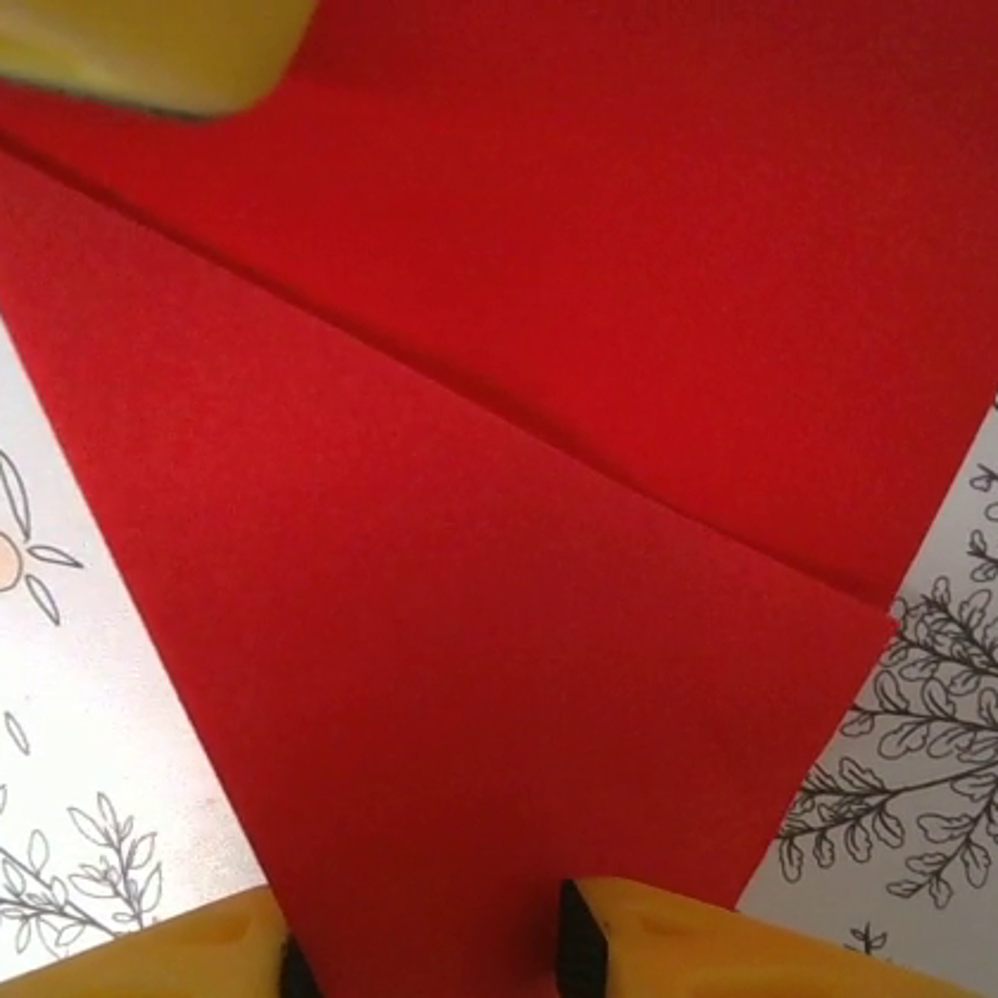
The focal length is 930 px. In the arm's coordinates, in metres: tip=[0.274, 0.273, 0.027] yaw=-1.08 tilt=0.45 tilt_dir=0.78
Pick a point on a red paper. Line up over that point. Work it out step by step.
Red paper: at (476, 678)
Going straight down, the gripper lands at: (449, 905)
Gap right in the picture: about 0.003 m
Gap up in the picture: about 0.025 m
Picture right, in the arm's axes = (cos(yaw), sin(yaw)) = (cos(-1.08), sin(-1.08)) = (0.471, -0.882)
Picture up, in the arm's axes = (-sin(yaw), cos(yaw)) = (0.882, 0.471)
Move = gap right * picture right + gap up * picture up = 0.003 * (0.471, -0.882) + 0.025 * (0.882, 0.471) = (0.023, 0.009) m
Goal = tip + move = (0.274, 0.273) + (0.023, 0.009) = (0.297, 0.282) m
Distance to move = sqrt(0.023^2 + 0.009^2) = 0.025 m
Lined up before the move (within 0.02 m)? 0.025 >= 0.02, so no
